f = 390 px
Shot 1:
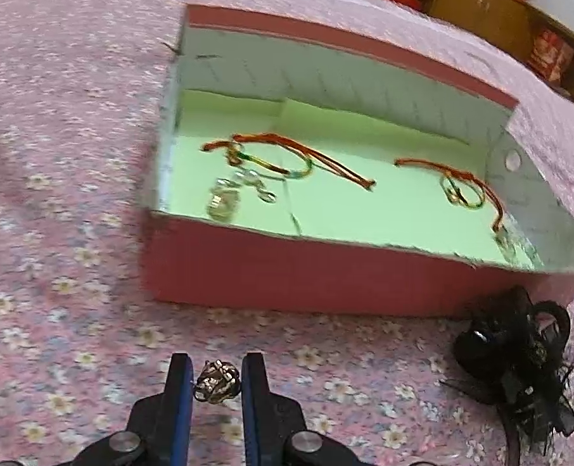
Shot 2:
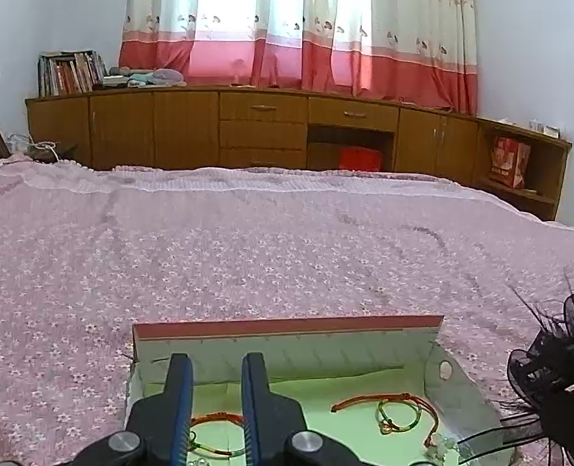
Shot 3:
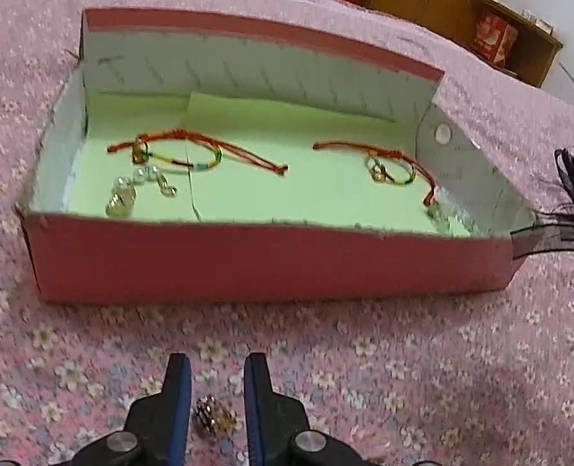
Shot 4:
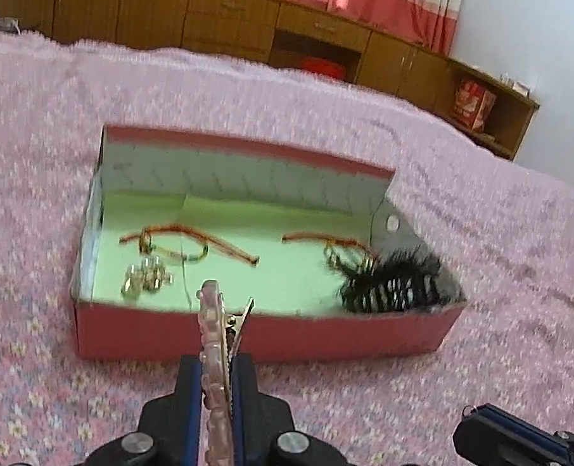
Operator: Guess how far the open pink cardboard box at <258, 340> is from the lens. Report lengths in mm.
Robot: 215 mm.
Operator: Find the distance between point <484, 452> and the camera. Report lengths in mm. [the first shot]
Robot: 146 mm.
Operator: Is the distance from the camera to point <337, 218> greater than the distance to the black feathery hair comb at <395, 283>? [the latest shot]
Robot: Yep.
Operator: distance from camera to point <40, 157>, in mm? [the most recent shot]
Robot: 341 mm.
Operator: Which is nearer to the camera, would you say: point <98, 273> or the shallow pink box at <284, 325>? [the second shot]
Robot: The shallow pink box at <284, 325>.
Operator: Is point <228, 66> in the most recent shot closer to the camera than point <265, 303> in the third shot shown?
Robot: Nope.
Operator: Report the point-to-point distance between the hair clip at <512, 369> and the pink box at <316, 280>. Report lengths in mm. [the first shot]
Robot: 103 mm.
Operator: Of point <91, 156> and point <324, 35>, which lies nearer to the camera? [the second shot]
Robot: Point <91, 156>.
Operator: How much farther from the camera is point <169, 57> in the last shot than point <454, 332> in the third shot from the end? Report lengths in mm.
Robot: 644 mm.
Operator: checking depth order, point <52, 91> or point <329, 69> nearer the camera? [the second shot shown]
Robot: Point <52, 91>.
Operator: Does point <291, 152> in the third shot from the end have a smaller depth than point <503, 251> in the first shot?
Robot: Nope.
